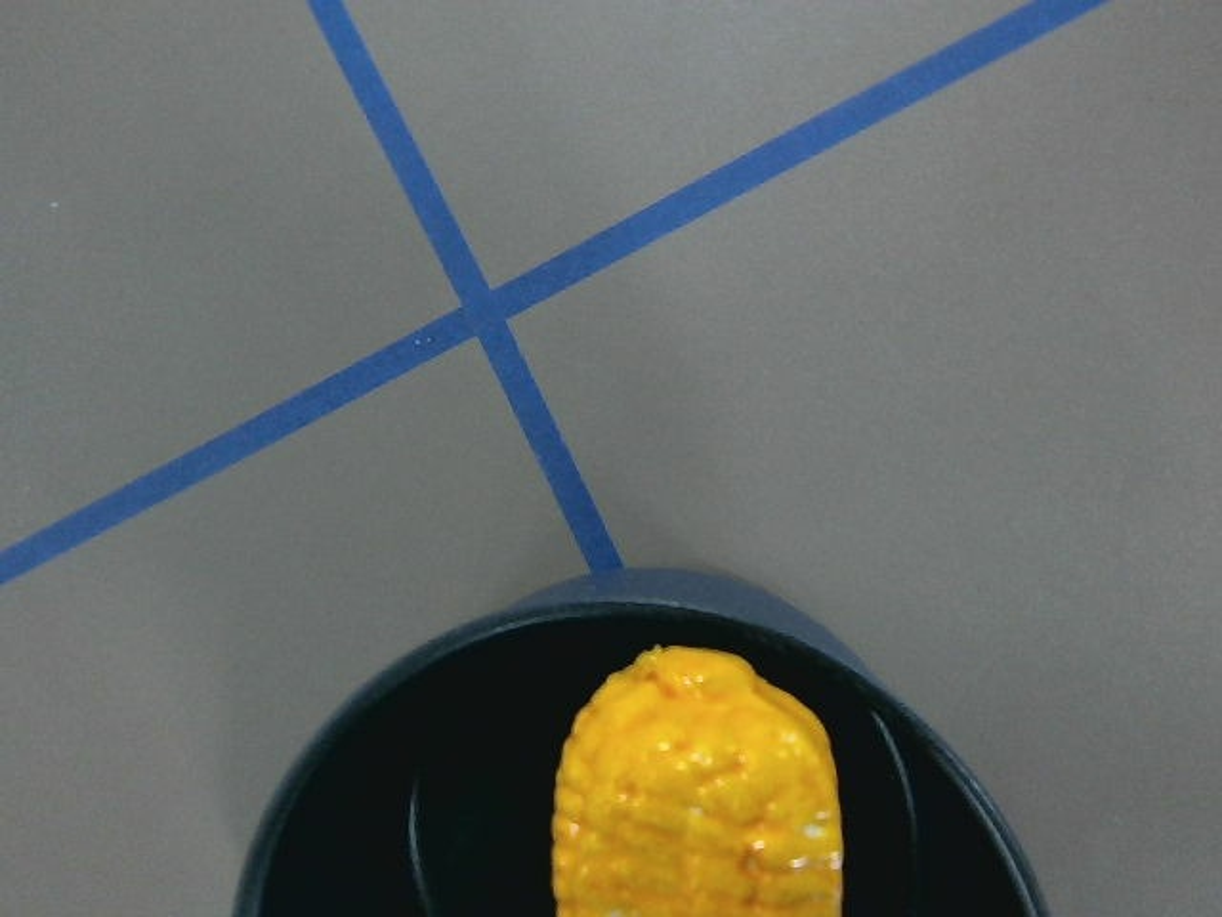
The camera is 265 mm above the table.
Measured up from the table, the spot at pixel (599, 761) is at 101 mm.
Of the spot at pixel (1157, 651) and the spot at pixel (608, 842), the spot at pixel (1157, 651) is lower.
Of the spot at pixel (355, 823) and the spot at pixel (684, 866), the spot at pixel (355, 823) is lower.
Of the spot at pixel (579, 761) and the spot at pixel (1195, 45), the spot at pixel (1195, 45) is lower.
